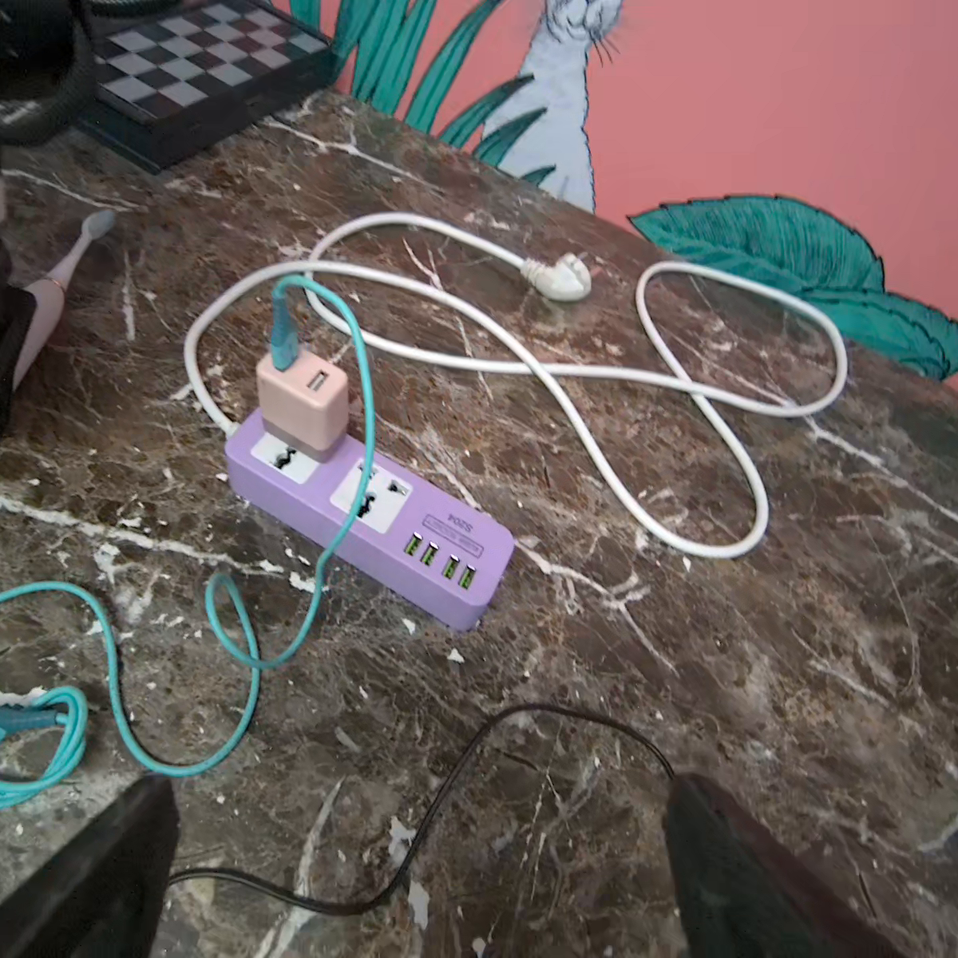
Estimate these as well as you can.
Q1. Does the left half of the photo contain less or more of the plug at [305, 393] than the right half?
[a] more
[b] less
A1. a

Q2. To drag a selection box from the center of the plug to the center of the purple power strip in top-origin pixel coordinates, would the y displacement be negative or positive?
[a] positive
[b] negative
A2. a

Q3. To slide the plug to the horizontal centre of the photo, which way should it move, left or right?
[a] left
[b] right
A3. b

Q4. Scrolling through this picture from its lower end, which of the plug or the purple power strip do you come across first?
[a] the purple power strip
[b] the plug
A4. a

